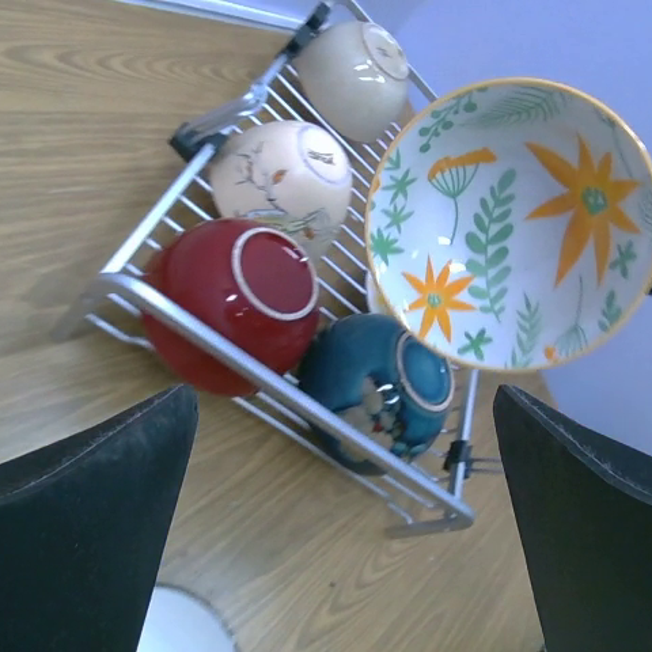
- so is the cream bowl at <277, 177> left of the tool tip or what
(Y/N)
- Y
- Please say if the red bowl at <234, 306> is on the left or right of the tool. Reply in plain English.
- In the photo, the red bowl at <234, 306> is found to the left of the gripper.
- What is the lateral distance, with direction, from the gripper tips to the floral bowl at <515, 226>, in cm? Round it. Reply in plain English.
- Laterally, the floral bowl at <515, 226> lies away from the gripper tips by 8 centimeters right.
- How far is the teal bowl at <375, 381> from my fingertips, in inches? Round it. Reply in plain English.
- The teal bowl at <375, 381> sits 8 inches from the gripper's fingertips.
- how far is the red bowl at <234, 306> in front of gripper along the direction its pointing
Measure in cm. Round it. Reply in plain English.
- For the fingertips to be even with the red bowl at <234, 306>, the arm must advance 12 centimeters.
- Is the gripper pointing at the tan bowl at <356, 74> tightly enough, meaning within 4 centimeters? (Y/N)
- N
